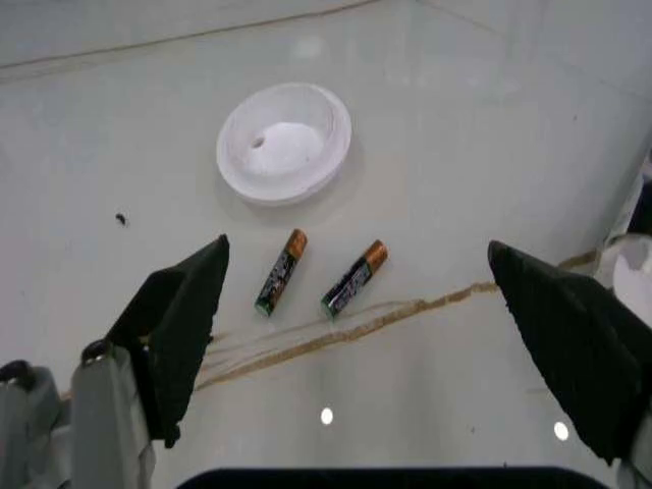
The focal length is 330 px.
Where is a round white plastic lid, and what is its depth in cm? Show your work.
Position in the image: (283, 142)
Opposite edges: (234, 188), (335, 96)
Size in pixels = sqrt((335 - 234)^2 + (188 - 96)^2) = 137 px
Physical size: about 8.5 cm
Depth = focal length * physical size / size in pixels = 330 * 8.5 / 137 = 20.5 cm
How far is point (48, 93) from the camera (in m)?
0.312
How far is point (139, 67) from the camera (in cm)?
31.4
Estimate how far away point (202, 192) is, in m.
0.216
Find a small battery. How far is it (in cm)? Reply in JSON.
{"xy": [279, 275], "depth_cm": 16.7}
